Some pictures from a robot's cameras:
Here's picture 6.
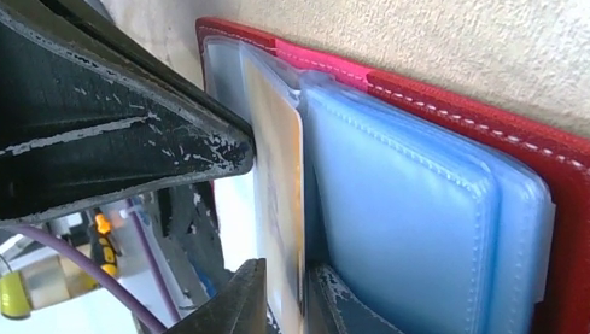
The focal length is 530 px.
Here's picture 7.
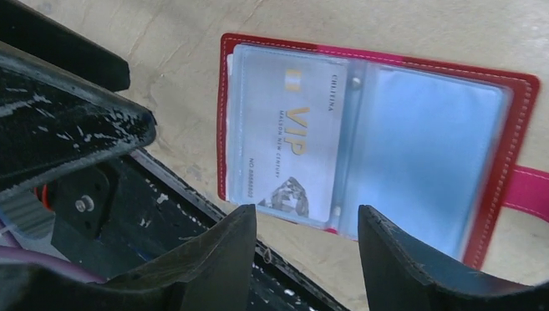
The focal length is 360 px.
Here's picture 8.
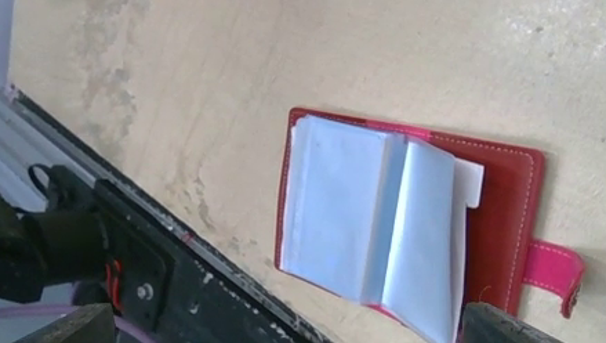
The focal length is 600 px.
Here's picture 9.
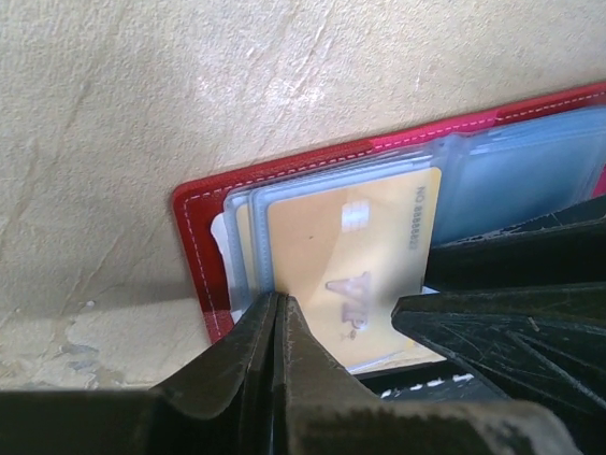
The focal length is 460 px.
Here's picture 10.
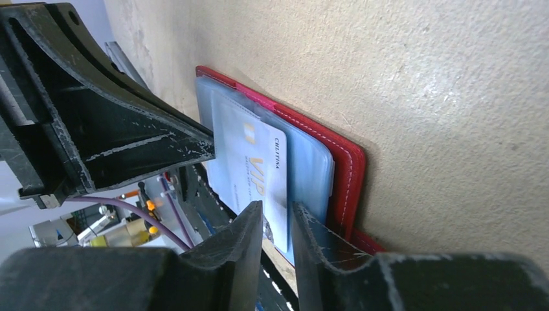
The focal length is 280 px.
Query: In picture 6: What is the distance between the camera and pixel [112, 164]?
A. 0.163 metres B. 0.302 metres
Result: A. 0.163 metres
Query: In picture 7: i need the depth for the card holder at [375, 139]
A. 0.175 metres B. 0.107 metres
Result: A. 0.175 metres
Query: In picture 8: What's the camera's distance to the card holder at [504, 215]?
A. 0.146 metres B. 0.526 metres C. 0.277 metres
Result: C. 0.277 metres
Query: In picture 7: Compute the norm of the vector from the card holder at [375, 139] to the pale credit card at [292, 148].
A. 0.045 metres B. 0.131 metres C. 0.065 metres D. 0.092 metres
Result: A. 0.045 metres
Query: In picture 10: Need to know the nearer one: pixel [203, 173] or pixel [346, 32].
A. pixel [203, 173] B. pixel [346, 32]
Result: B. pixel [346, 32]
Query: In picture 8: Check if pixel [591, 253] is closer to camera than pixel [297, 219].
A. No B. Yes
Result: B. Yes
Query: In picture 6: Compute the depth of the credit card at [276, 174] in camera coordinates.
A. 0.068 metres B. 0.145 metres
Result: B. 0.145 metres
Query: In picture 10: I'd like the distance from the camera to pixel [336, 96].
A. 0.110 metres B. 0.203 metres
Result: A. 0.110 metres
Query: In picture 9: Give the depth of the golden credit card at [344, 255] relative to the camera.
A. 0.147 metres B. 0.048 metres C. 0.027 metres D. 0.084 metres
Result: A. 0.147 metres
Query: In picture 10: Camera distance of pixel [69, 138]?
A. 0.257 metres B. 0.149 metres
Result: B. 0.149 metres
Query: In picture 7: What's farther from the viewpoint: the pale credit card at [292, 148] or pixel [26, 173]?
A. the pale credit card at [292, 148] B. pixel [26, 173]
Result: A. the pale credit card at [292, 148]
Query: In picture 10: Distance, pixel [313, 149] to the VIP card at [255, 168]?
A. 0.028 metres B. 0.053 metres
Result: B. 0.053 metres
